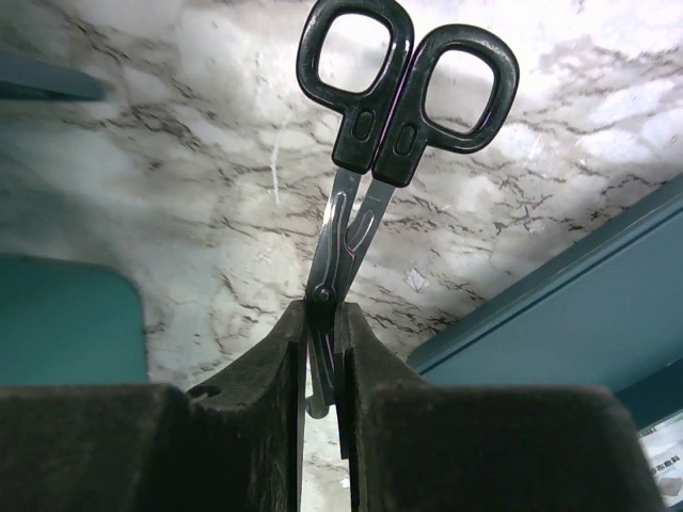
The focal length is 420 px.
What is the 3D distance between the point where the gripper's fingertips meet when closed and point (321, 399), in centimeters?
3.6

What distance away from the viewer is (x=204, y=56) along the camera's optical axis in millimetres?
176

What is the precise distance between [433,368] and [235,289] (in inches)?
3.94

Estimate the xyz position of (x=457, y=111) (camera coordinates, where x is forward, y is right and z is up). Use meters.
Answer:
(0.170, 0.046, 0.059)

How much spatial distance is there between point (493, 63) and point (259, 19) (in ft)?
0.340

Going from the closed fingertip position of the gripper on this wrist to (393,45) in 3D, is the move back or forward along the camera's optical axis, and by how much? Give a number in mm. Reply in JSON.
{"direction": "back", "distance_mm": 36}

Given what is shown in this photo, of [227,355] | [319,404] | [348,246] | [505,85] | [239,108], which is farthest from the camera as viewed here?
[227,355]

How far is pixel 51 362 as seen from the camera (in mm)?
150

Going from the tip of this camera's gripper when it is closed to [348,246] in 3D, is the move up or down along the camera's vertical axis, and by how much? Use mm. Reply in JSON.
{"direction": "up", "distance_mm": 22}

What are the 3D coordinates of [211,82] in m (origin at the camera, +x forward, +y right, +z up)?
(0.179, -0.056, 0.075)

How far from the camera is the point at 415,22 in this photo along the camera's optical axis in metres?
0.163

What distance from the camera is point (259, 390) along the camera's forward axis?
0.240ft

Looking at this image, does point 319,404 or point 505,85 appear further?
point 319,404

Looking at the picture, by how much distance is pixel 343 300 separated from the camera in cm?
14.2

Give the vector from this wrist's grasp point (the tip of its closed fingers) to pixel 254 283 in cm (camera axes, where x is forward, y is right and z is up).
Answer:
(5.3, -3.6, 0.6)

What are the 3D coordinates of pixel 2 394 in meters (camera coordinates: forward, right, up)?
(0.034, -0.028, -0.011)

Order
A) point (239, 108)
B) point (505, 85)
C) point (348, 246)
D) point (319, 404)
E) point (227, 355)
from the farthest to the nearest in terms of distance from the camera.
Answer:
point (227, 355), point (239, 108), point (319, 404), point (348, 246), point (505, 85)

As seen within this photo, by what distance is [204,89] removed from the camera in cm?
18.0

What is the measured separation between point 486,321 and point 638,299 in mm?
74

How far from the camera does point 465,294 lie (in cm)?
19.0

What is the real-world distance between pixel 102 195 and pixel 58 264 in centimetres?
4.6

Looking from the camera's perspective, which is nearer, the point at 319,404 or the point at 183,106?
the point at 319,404

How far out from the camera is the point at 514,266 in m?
0.184

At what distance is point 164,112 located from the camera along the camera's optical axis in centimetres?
18.5

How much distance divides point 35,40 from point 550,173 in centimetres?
22.9

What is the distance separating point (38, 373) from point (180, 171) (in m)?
0.098
